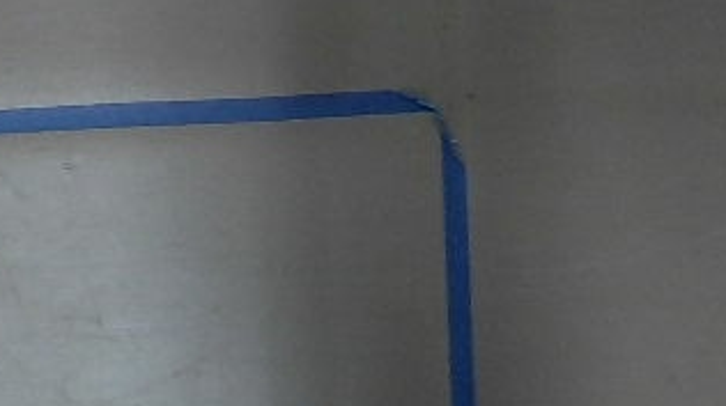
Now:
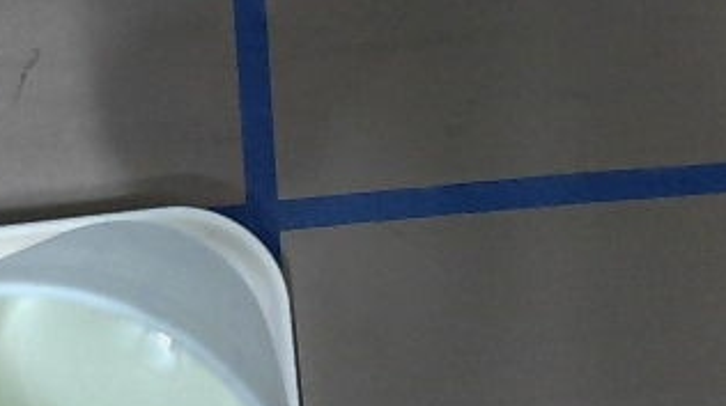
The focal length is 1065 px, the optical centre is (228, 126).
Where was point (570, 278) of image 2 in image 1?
[103, 188]
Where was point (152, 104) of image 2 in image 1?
out of view
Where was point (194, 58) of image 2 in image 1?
out of view
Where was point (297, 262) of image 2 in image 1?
out of view
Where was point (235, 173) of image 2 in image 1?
out of view
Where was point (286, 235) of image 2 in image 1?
out of view
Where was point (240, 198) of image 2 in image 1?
out of view
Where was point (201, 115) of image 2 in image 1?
out of view
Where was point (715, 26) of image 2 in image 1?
out of view
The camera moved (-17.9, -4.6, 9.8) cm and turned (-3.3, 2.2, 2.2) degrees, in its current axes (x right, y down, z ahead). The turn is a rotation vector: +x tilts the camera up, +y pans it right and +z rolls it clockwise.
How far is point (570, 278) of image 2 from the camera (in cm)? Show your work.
Same point in image 1: (103, 188)
Lens distortion: small
Without the rotation = (103, 188) rotated by (3.3, -2.2, -2.2) degrees = (63, 132)
Parallax in x = 63 - 570 = -507 px
Pixels from centre = 63 - 228 = -165 px
Depth = (focal length * move right - pixels from centre * move ahead) / parallax = (1065 * (-17.9) - (-165) * 9.8) / (-507) = (-19063.5 - (-1617)) / (-507) = -17446.5 / (-507) = 34.4 cm
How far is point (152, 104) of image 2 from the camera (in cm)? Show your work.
Same point in image 1: out of view, so can't triangulate
Depth by eye: about 33.0 cm
